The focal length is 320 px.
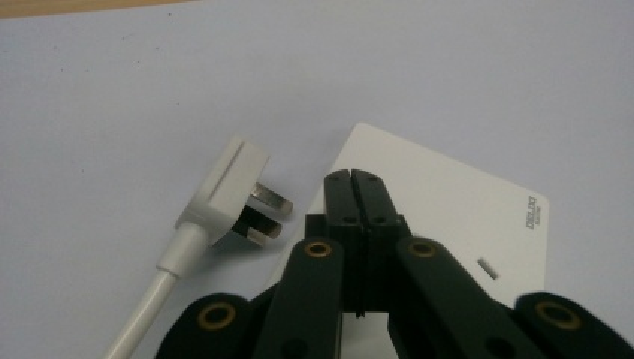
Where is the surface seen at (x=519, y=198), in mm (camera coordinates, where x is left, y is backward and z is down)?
(-80, -127, 8)

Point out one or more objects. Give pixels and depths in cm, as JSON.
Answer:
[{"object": "white plug", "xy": [231, 192], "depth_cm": 10.8}]

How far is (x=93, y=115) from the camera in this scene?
159 millimetres

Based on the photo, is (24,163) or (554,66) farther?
(554,66)

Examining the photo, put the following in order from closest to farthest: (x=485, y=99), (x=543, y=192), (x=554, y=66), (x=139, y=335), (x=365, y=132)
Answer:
(x=139, y=335) → (x=365, y=132) → (x=543, y=192) → (x=485, y=99) → (x=554, y=66)

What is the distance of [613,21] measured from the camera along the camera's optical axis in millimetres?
250

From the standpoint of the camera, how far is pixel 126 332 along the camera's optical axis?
92 millimetres

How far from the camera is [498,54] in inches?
8.47

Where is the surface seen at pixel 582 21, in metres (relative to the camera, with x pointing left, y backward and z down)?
(-0.204, -0.246, -0.121)

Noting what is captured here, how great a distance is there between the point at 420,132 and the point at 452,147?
0.018 meters

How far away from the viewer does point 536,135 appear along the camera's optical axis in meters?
0.179

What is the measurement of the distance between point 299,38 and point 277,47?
1.7 cm

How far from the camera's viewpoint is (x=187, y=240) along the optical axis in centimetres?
10.7

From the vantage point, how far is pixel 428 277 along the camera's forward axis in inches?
2.46

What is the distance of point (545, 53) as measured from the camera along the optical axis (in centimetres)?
22.1

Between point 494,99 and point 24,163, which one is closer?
point 24,163

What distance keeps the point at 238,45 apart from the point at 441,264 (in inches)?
7.05

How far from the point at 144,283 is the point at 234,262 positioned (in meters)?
0.033
